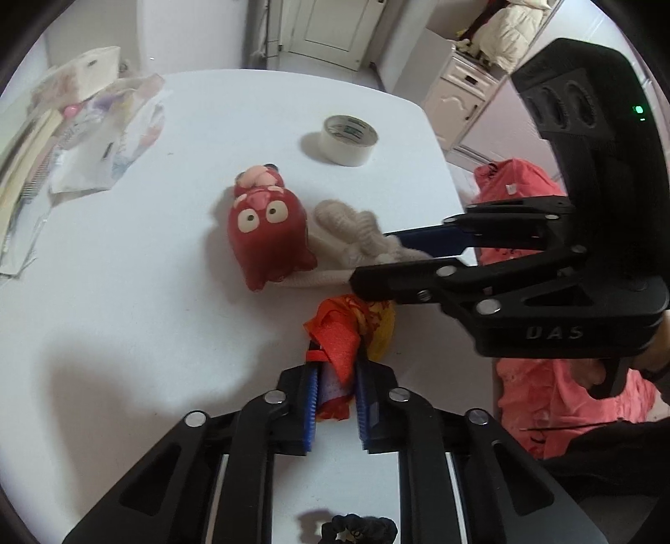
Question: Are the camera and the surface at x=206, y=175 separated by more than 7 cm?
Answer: yes

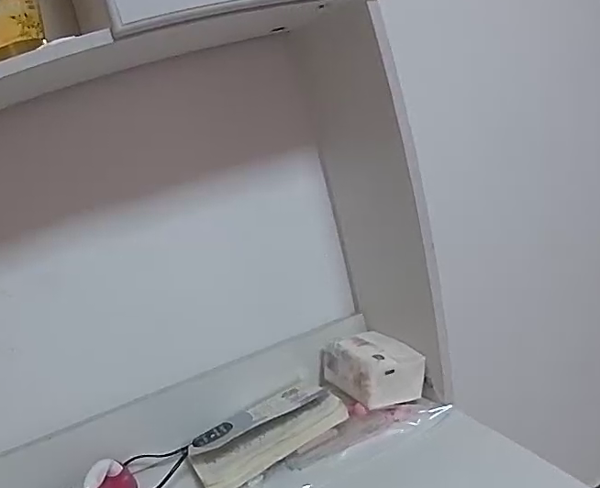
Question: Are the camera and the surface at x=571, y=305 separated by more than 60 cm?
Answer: yes

